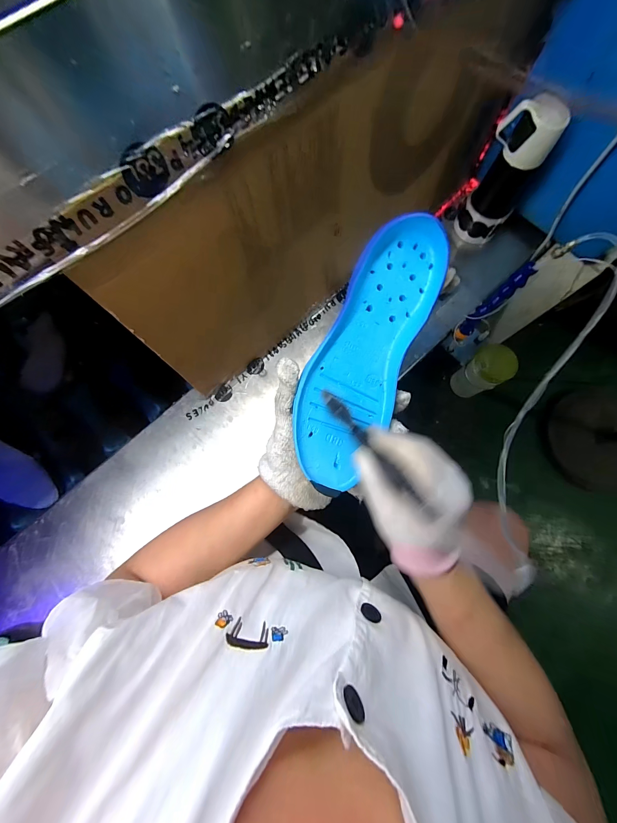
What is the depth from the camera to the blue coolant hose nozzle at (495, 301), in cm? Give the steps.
Opposite edges: (454, 339), (535, 263)
Actual span across the line of sight ≈ 18.2 cm
Span in pixels = sqrt((535 - 454)^2 + (339 - 263)^2) = 111 px
Focal length ≈ 300 px
Distance = focal length * actual span / span in pixels = 300 * 18.2 / 111 = 49.2 cm
